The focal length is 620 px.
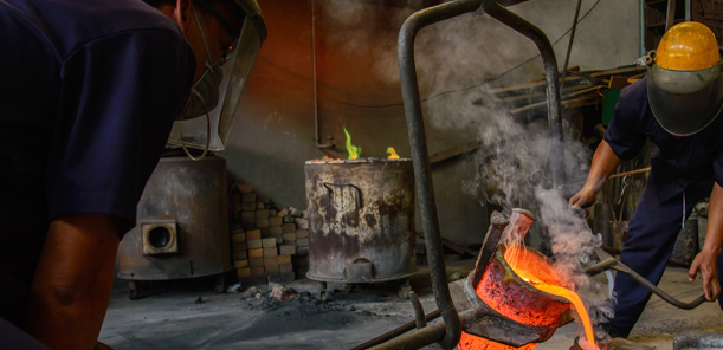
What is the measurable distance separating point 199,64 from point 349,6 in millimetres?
5747

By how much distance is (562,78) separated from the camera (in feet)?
22.3

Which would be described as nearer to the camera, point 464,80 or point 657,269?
point 657,269

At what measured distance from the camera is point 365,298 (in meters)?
5.44

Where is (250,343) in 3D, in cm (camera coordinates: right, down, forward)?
(-74, 112, 418)

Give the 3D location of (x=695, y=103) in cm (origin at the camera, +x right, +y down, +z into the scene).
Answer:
(159, -34, 290)

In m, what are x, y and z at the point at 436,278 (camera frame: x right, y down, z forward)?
(0.19, 0.26, 1.55)

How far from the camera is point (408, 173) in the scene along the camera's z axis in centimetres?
524

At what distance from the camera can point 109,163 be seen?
3.29 feet

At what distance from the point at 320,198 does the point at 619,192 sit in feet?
12.9

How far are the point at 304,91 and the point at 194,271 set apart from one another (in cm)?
246

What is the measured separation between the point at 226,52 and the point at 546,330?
4.12ft

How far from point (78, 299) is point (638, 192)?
7.17m

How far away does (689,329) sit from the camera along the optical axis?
414 cm

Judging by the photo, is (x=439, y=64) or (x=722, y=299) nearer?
(x=722, y=299)

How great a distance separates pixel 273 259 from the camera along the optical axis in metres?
6.28

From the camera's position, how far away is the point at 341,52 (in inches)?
286

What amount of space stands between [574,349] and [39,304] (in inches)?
75.4

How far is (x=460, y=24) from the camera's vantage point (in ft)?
25.1

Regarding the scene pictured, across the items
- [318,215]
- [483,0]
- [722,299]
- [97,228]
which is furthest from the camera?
[318,215]

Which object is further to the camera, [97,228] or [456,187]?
[456,187]

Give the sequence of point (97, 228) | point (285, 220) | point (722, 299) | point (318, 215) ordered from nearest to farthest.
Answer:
point (97, 228) → point (722, 299) → point (318, 215) → point (285, 220)

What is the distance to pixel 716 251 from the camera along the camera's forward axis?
9.60 ft
